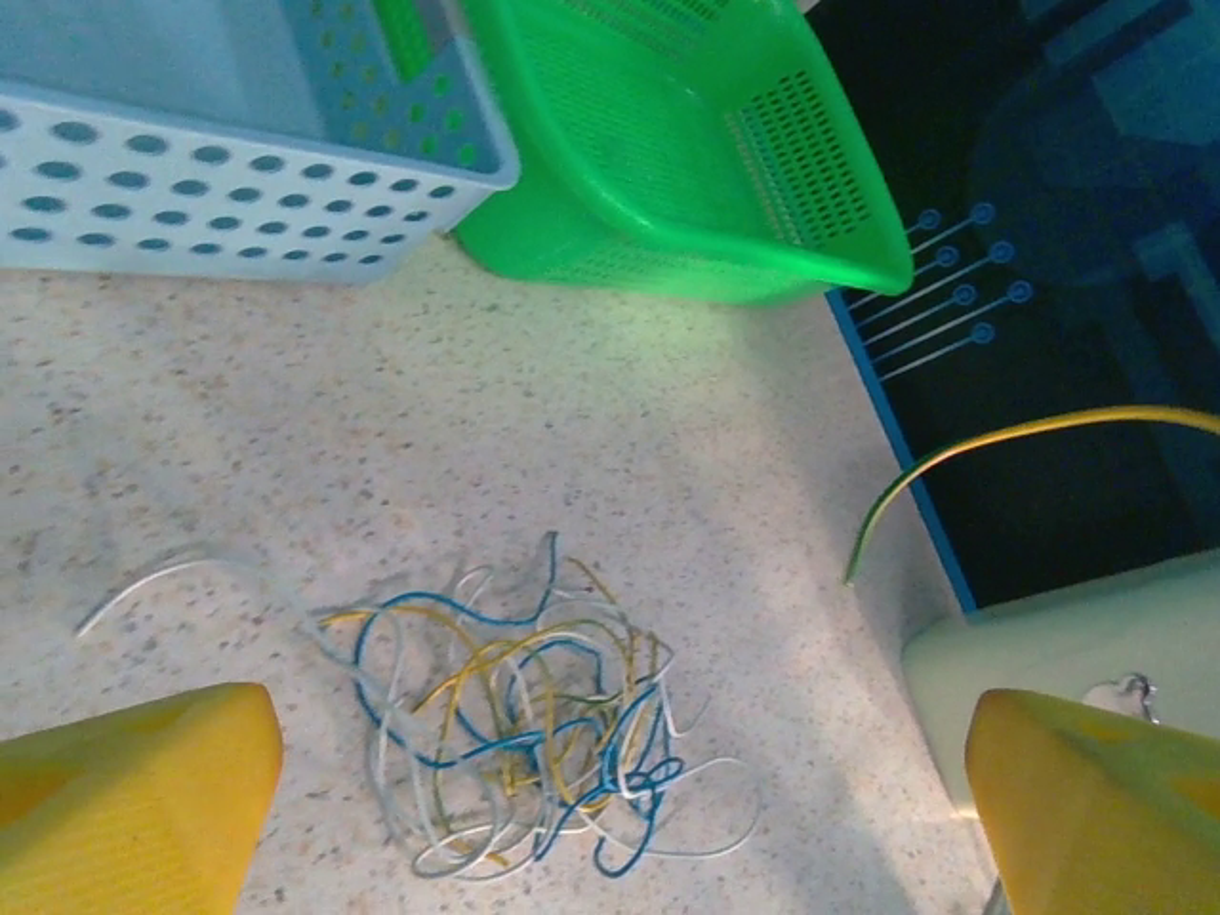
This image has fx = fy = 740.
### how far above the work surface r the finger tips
0.162 m

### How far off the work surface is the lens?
0.232 m

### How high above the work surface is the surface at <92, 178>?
0.054 m

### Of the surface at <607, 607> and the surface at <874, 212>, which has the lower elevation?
The surface at <607, 607>

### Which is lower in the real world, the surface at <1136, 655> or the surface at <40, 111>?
The surface at <40, 111>

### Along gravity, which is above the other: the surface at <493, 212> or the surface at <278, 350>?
The surface at <493, 212>

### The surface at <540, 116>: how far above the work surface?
0.096 m

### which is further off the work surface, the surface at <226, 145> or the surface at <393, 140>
The surface at <226, 145>

